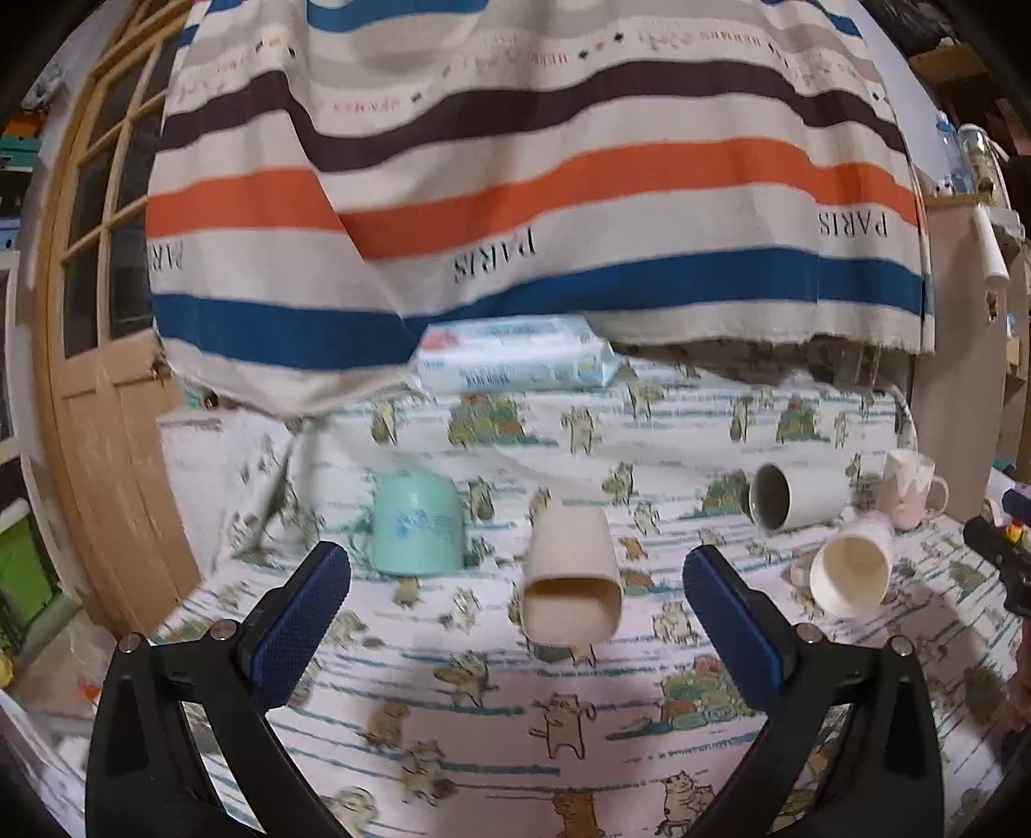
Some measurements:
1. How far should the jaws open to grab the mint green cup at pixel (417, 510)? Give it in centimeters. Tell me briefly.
Around 8.6 centimeters, I'd say.
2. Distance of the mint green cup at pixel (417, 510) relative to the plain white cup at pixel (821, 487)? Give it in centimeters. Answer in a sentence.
My estimate is 43.5 centimeters.
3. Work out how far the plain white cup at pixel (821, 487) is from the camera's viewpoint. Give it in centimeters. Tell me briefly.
Around 34.6 centimeters.
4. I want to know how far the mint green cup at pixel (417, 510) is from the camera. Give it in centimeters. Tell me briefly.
Approximately 33.9 centimeters.
